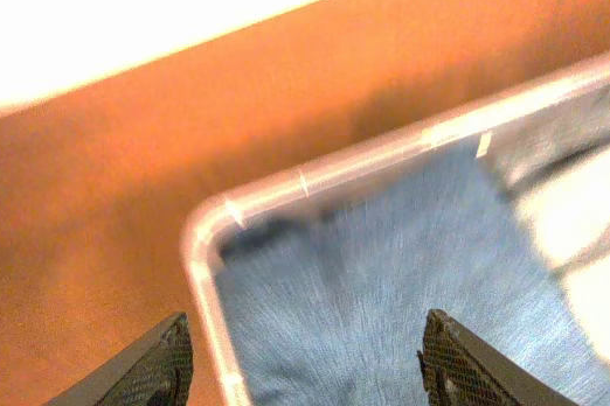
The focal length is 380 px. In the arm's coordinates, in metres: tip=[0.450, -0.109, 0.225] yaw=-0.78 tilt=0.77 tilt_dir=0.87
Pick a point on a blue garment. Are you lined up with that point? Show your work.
Blue garment: pixel (331, 284)
Where the gripper would land if lowered straight down: (322, 323)
Offset right in the picture ≈ 0.005 m
Offset up in the picture ≈ 0.020 m
Picture right, in the arm's axes = (cos(yaw), sin(yaw)) = (cos(-0.78), sin(-0.78)) = (0.711, -0.703)
Picture up, in the arm's axes = (-sin(yaw), cos(yaw)) = (0.703, 0.711)
Move = offset right × picture right + offset up × picture up = 0.005 × (0.711, -0.703) + 0.020 × (0.703, 0.711) = (0.018, 0.011) m
New position = tip + move = (0.450, -0.109) + (0.018, 0.011) = (0.468, -0.098) m
Length of the move = √(0.018² + 0.011²) = 0.021 m
Lined up (within 0.02 m)? 0.021 ≥ 0.02, so no
